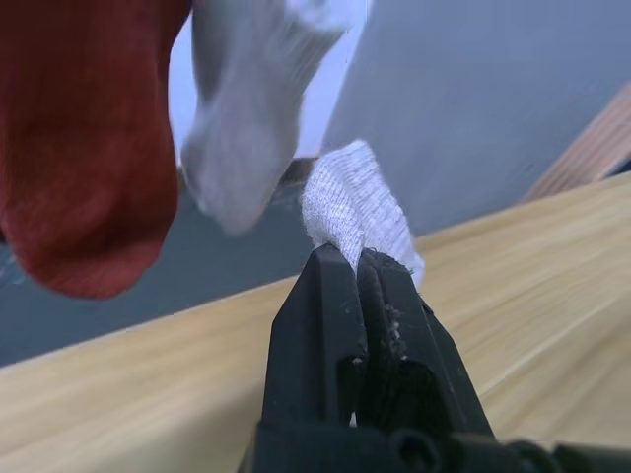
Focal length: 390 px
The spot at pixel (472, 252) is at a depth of 11.9 in.
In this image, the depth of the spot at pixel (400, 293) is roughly 3.0 in.
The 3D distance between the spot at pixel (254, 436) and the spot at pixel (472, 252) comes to 11.3 in.
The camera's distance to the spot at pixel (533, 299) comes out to 10.9 in.
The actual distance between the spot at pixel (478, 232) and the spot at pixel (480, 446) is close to 11.6 in.
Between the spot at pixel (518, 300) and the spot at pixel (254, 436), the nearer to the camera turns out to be the spot at pixel (254, 436).
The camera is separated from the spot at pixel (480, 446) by 2.1 in.
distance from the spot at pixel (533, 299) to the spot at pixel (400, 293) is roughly 9.9 in
